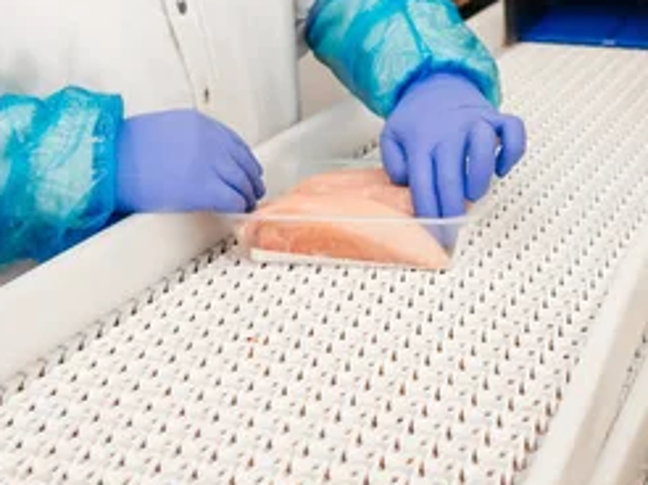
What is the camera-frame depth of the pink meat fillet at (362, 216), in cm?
113.7
